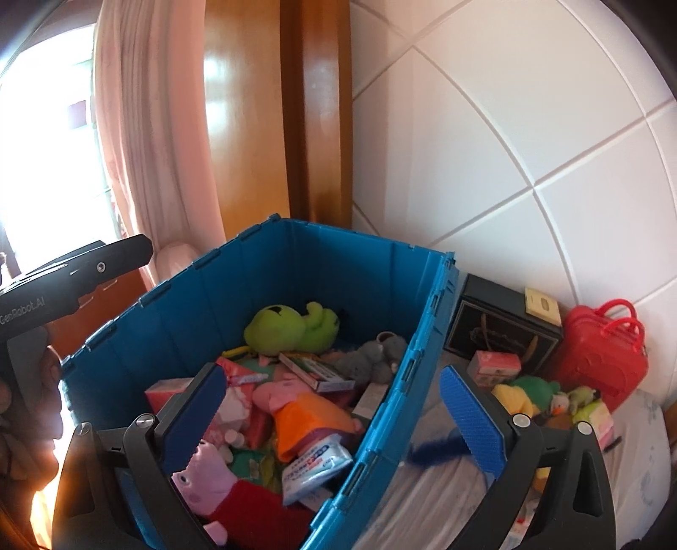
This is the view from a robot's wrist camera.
Operator: Distance of the spot at (x=342, y=440) relative to the spot at (x=524, y=391)?
Robot: about 387 mm
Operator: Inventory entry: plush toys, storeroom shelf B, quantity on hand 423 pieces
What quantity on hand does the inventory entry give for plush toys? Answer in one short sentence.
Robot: The entry gives 423 pieces on hand.
Operator: How much is the distance from the blue crate at (x=182, y=292) to the small pink box at (x=494, y=366)?
Robot: about 645 mm
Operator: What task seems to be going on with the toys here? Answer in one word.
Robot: Tidying
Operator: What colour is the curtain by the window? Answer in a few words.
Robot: Pale pink
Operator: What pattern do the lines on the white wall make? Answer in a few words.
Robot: A diamond pattern
Operator: Which of these is closer to the viewer: the blue crate at (x=182, y=292) or the small pink box at (x=494, y=366)?
Robot: the blue crate
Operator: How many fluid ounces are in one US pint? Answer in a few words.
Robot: 16 fluid ounces
